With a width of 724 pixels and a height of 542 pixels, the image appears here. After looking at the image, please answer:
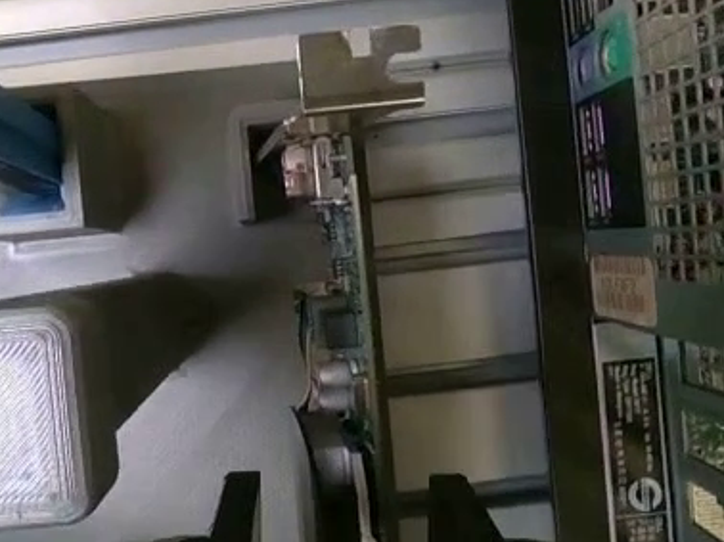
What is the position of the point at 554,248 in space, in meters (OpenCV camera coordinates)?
(0.056, -0.007, 0.228)

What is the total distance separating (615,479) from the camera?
0.759 feet

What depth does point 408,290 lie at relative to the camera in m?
0.243

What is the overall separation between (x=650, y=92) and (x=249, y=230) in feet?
0.389

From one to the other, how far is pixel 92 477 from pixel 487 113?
18.2 centimetres

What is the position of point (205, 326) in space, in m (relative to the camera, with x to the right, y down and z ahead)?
(-0.049, 0.017, 0.233)

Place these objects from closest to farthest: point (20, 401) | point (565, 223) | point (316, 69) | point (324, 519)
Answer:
point (20, 401)
point (316, 69)
point (324, 519)
point (565, 223)

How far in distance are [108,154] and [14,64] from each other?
4.8 centimetres

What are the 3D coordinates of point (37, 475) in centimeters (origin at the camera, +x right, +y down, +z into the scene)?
(-4.0, 2.6, 9.1)

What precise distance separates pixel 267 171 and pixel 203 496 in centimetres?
10.5

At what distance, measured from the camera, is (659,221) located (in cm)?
18.6

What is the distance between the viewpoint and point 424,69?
241 mm

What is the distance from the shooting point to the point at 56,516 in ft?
0.302

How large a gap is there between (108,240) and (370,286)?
4.19 inches

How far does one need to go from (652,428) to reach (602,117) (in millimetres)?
93

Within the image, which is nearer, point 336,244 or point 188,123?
point 336,244

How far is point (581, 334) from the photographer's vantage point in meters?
0.229

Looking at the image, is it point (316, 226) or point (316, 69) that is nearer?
point (316, 69)

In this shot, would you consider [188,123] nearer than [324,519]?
No

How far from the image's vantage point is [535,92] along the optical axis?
22.5 centimetres

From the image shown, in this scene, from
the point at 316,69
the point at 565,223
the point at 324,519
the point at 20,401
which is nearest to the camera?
the point at 20,401

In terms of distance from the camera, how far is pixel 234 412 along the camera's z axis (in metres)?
0.234

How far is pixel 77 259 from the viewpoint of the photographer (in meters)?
0.228
